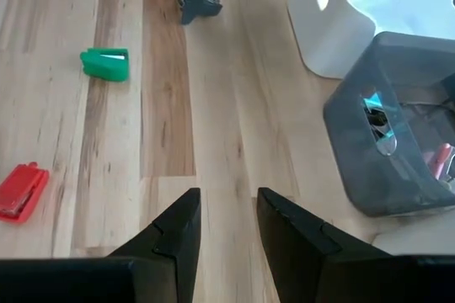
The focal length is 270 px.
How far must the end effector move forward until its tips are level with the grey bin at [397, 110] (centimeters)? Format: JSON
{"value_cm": 8.8}
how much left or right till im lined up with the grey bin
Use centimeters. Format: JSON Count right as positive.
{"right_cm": 12.0}
